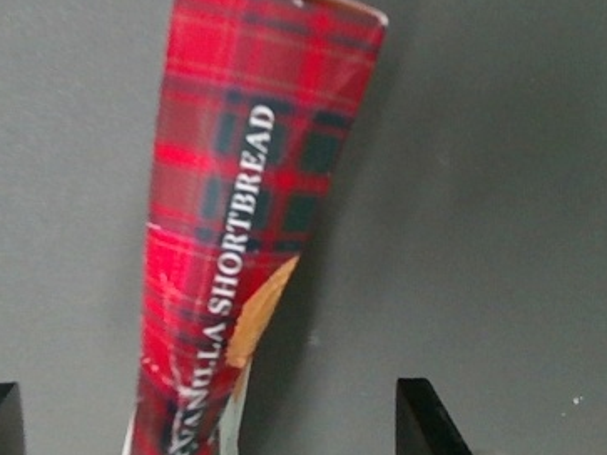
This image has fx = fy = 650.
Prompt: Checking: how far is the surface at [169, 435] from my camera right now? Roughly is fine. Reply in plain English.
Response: The distance between the lens and the surface at [169, 435] is 5 inches.

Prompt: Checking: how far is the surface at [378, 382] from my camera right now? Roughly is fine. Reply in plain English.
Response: The distance between the lens and the surface at [378, 382] is 10 inches.

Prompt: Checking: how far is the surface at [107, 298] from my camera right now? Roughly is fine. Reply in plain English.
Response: The distance between the lens and the surface at [107, 298] is 9 inches.

